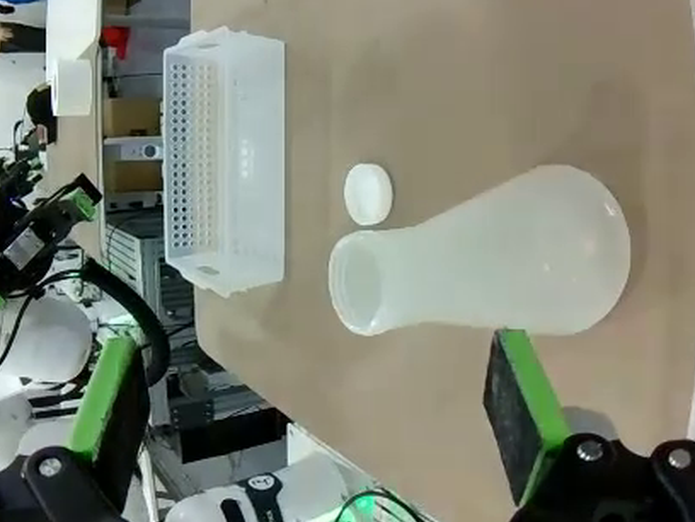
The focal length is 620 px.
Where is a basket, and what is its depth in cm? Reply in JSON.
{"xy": [235, 133], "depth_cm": 63.0}
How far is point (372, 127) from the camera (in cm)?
53.5
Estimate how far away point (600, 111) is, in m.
0.337
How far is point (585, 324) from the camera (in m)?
0.325
